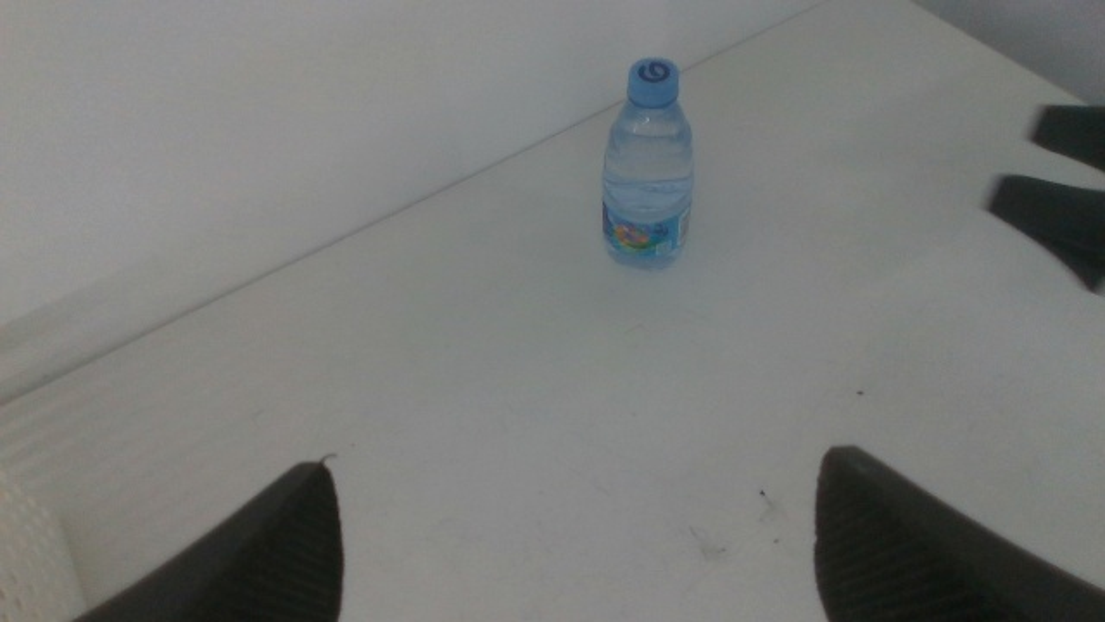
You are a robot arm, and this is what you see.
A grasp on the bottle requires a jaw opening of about 0.058 m.
